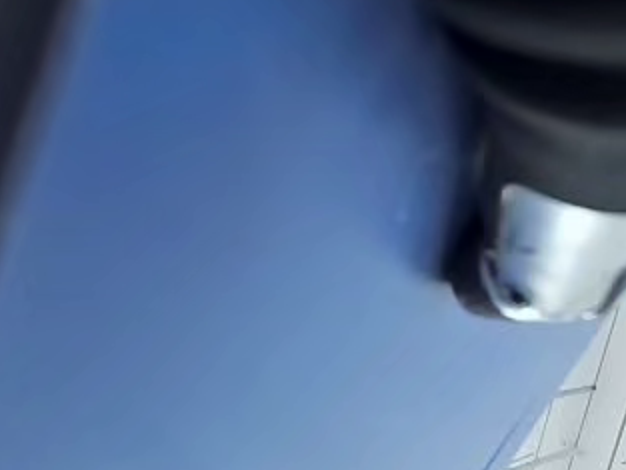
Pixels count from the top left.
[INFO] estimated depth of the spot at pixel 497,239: 7.3 cm
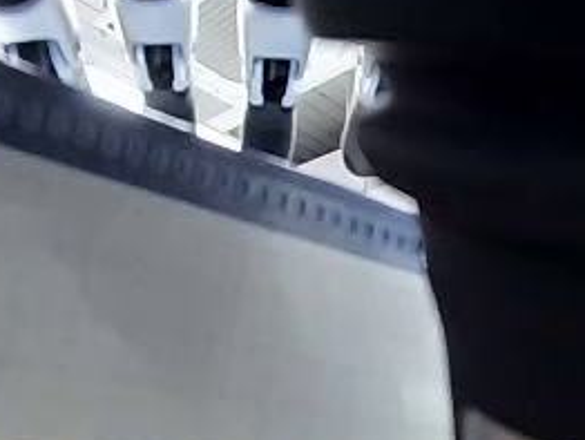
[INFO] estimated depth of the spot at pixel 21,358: 7.0 cm
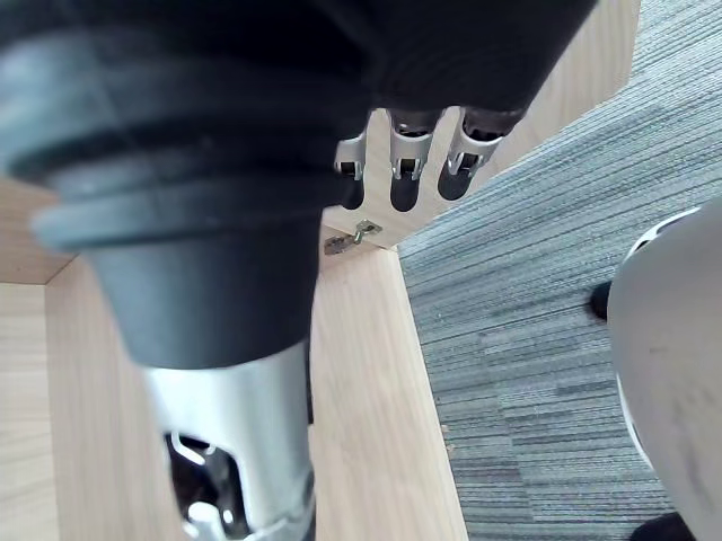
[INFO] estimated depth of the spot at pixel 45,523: 41.4 cm
